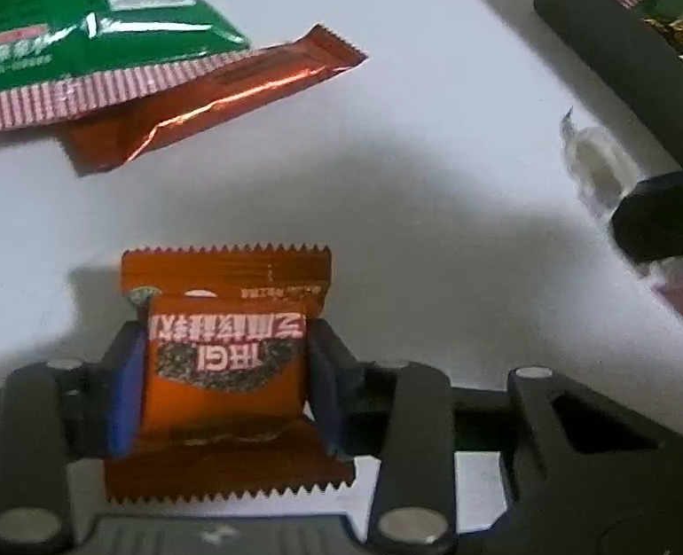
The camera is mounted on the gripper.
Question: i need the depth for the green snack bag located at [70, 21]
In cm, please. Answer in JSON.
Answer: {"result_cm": 18.0}

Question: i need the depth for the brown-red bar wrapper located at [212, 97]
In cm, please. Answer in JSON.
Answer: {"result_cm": 22.6}

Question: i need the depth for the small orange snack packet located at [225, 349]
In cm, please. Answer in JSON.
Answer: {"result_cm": 14.3}

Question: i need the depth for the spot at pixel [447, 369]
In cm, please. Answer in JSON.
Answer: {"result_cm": 18.9}

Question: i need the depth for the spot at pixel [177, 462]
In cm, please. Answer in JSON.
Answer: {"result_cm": 13.3}

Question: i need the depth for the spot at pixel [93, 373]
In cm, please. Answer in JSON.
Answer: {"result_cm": 10.4}

